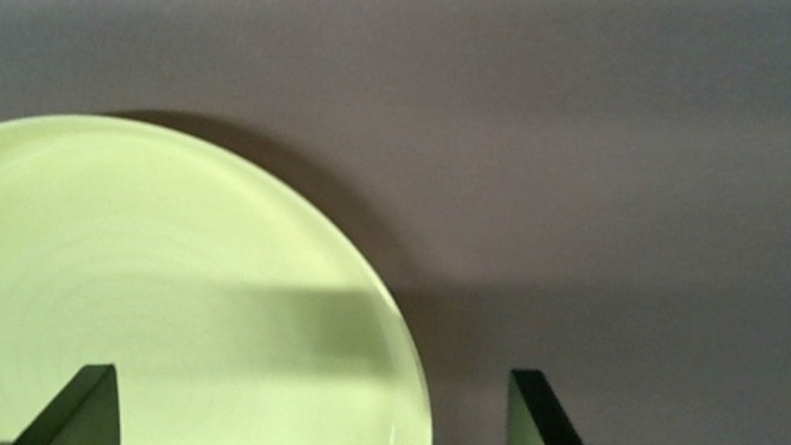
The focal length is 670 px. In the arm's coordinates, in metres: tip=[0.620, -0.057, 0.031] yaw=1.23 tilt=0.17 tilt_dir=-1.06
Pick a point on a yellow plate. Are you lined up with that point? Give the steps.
Yellow plate: pixel (48, 245)
Where the gripper would land: (336, 328)
Error right in the image ≈ -0.087 m
Error up in the image ≈ 0.021 m
Image right, in the arm's axes = (cos(yaw), sin(yaw)) = (cos(1.23), sin(1.23)) = (0.334, 0.942)
Image up, in the arm's axes = (-sin(yaw), cos(yaw)) = (-0.942, 0.334)
Move = error right × image right + error up × image up = -0.087 × (0.334, 0.942) + 0.021 × (-0.942, 0.334) = (-0.049, -0.075) m
Goal = tip + move = (0.620, -0.057) + (-0.049, -0.075) = (0.571, -0.132) m
Length of the move = √((-0.049)² + (-0.075)²) = 0.090 m
Lined up (within 0.02 m)? 0.090 ≥ 0.02, so no
